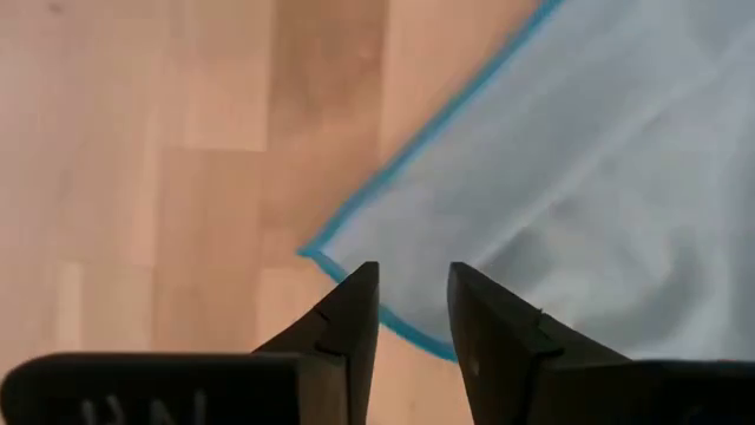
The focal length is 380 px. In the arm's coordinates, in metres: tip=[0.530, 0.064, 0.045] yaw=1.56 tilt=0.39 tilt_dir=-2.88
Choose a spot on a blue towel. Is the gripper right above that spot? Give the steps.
Blue towel: at (566, 177)
Spot straight below the gripper: (418, 267)
Gap right in the image ≈ 0.056 m
Gap up in the image ≈ 0.035 m
Image right, in the arm's axes = (cos(yaw), sin(yaw)) = (cos(1.56), sin(1.56)) = (0.011, 1.000)
Image up, in the arm's axes = (-sin(yaw), cos(yaw)) = (-1.000, 0.011)
Move = gap right · image right + gap up · image up = 0.056 · (0.011, 1.000) + 0.035 · (-1.000, 0.011) = (-0.034, 0.056) m
Target = tip + move = (0.530, 0.064) + (-0.034, 0.056) = (0.496, 0.120) m
Distance to move = √((-0.034)² + 0.056²) = 0.066 m
Lined up (within 0.02 m)? 0.066 ≥ 0.02, so no
